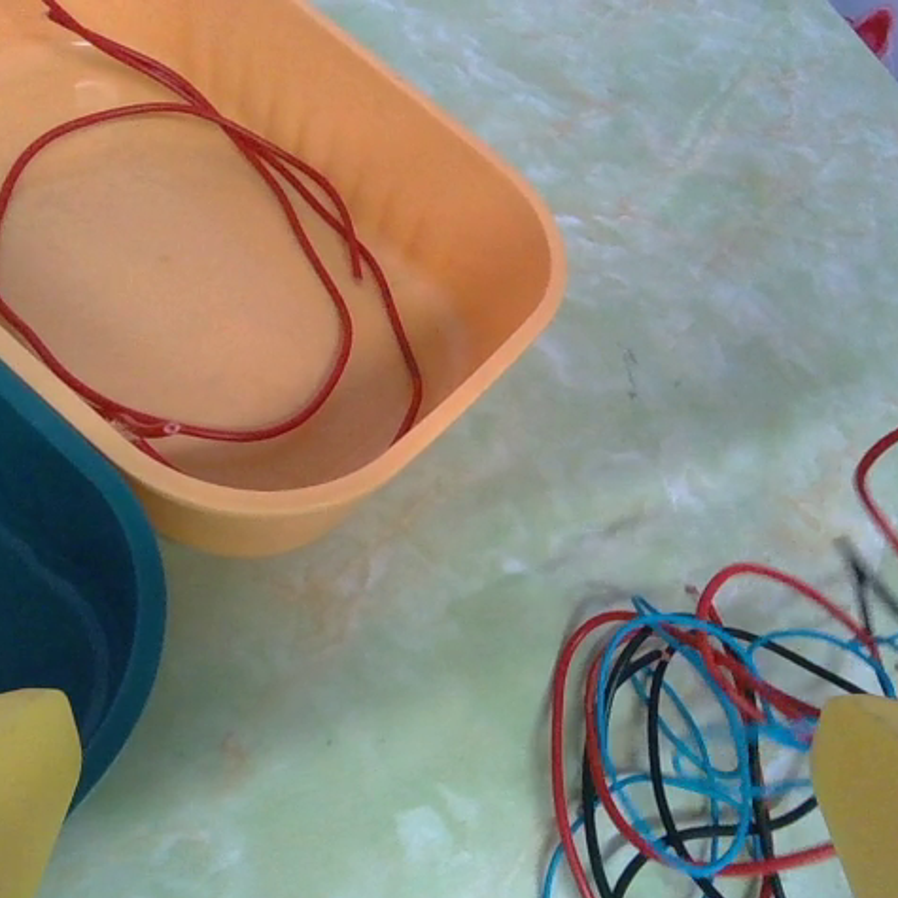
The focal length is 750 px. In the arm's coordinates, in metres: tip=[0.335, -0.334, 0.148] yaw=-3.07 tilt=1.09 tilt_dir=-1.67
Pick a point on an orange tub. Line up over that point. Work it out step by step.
Orange tub: pixel (152, 259)
Spot straight below the gripper: (296, 801)
Offset right in the picture ≈ -0.073 m
Offset up in the picture ≈ 0.172 m
Picture right, in the arm's axes = (cos(yaw), sin(yaw)) = (cos(-3.07), sin(-3.07)) = (-0.997, -0.072)
Picture up, in the arm's axes = (-sin(yaw), cos(yaw)) = (0.072, -0.997)
Move = offset right * picture right + offset up * picture up = -0.073 * (-0.997, -0.072) + 0.172 * (0.072, -0.997) = (0.085, -0.166) m
Goal = tip + move = (0.335, -0.334) + (0.085, -0.166) = (0.420, -0.500) m
Length of the move = sqrt(0.085^2 + (-0.166)^2) = 0.186 m
Already lined up (within 0.02 m)? 0.186 >= 0.02, so no
